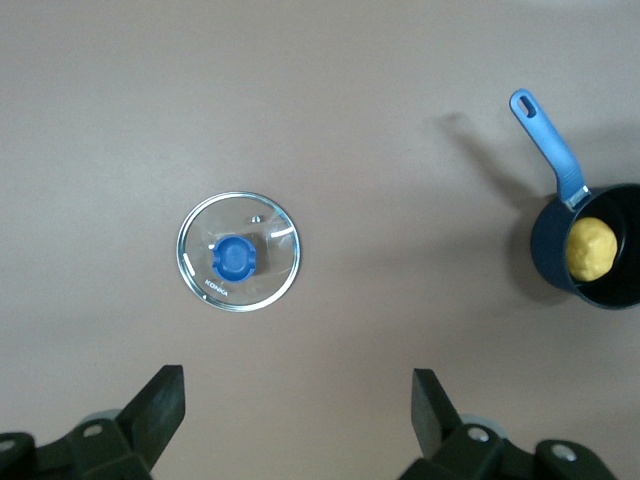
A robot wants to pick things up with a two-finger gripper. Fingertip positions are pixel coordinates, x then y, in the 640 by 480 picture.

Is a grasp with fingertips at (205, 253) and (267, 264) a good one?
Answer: Yes

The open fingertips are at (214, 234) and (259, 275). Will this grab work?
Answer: Yes

